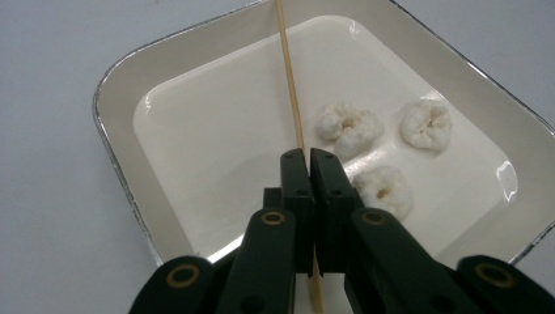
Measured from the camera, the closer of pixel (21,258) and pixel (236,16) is pixel (21,258).
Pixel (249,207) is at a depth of 11.3 centimetres.
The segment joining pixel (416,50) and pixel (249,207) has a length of 11.4 centimetres.
